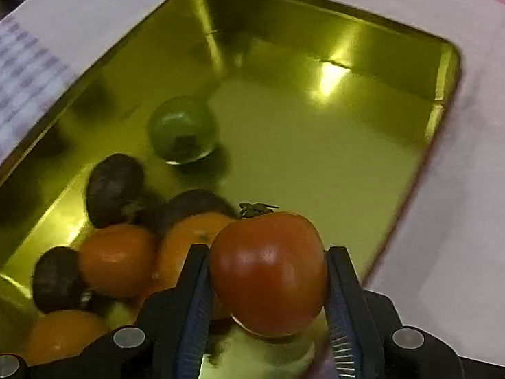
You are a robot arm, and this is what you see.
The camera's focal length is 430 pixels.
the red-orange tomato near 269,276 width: 3 centimeters
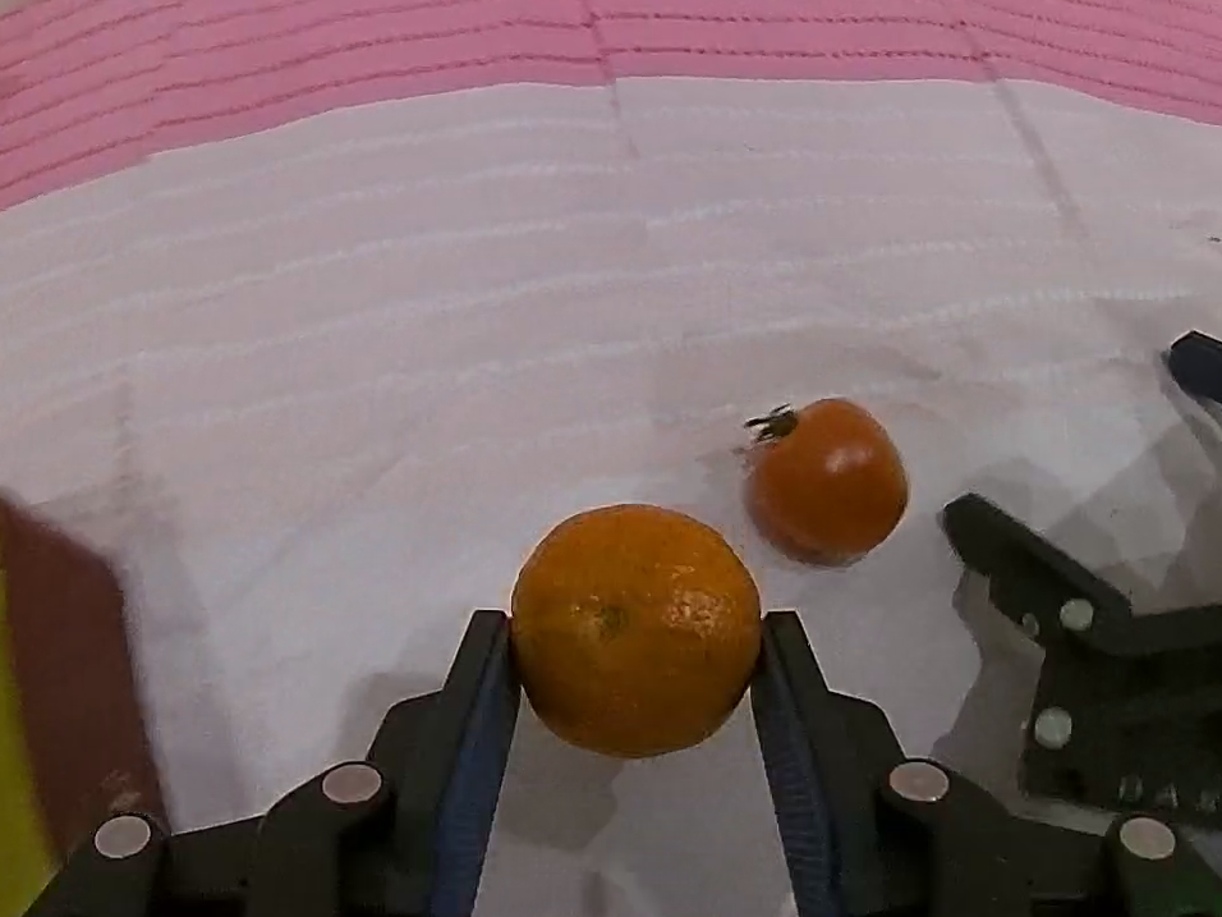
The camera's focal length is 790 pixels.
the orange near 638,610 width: 3 centimeters
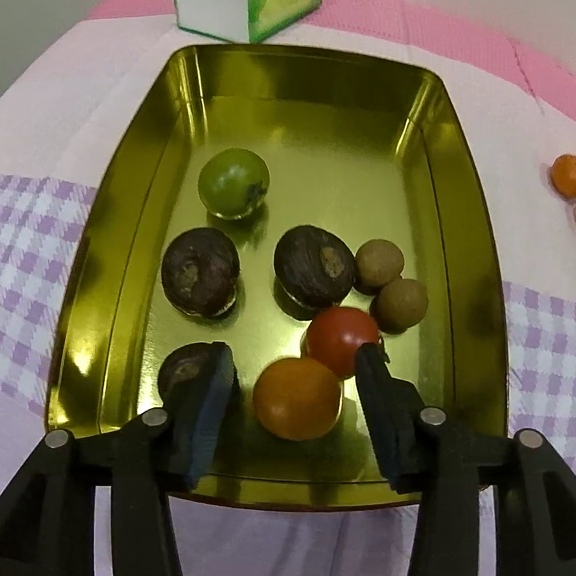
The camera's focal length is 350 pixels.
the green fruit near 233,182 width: 4 centimeters
